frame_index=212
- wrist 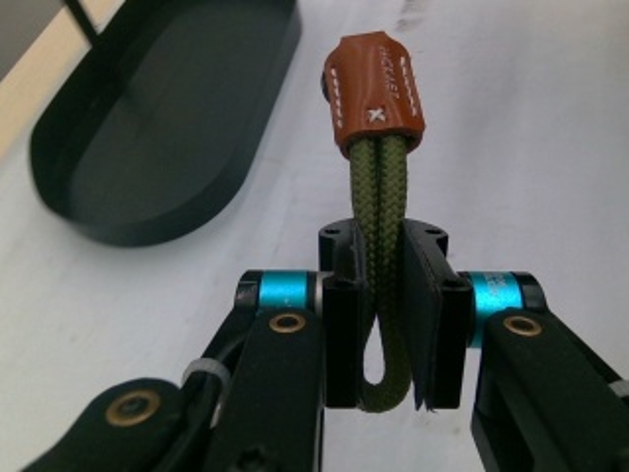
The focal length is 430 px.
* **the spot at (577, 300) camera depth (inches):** 9.4
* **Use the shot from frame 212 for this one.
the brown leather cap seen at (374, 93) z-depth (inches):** 3.8
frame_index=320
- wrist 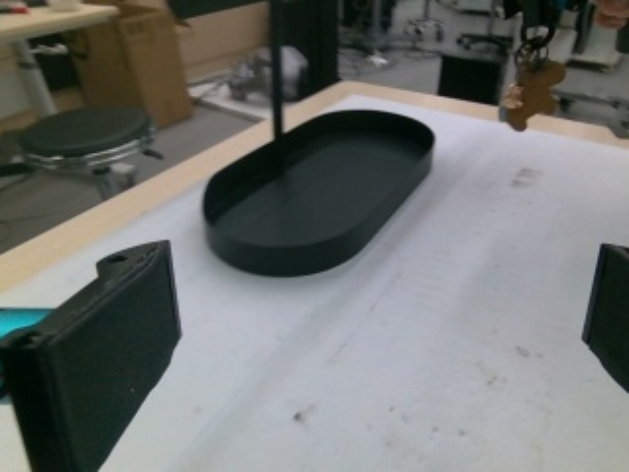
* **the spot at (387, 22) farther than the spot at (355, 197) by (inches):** 126.4
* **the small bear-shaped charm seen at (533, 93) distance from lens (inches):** 12.1
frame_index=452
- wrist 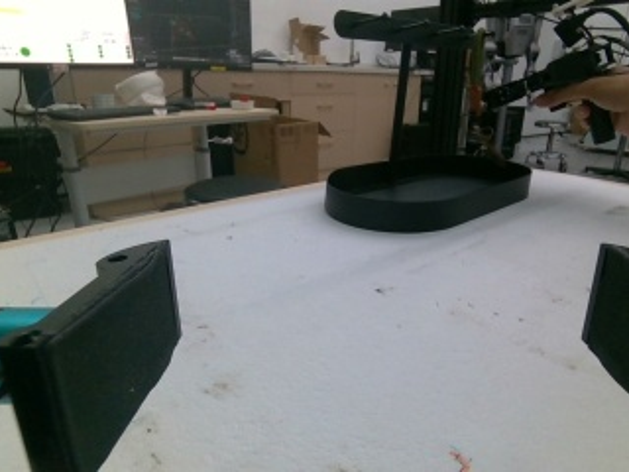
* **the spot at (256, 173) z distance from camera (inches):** 101.4
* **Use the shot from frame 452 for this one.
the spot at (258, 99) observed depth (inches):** 99.4
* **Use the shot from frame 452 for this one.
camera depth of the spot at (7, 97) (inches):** 98.3
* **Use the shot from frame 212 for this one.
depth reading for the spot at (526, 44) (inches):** 13.5
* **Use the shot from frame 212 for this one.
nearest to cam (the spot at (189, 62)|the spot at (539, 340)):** spot at (539, 340)
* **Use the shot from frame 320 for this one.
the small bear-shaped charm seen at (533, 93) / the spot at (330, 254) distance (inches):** 7.6
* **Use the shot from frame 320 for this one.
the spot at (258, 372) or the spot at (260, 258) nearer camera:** spot at (258, 372)
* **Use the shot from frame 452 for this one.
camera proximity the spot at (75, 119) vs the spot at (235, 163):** spot at (75, 119)
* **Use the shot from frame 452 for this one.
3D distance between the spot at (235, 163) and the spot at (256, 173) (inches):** 10.5
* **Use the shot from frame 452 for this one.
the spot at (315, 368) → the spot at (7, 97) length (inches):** 117.8
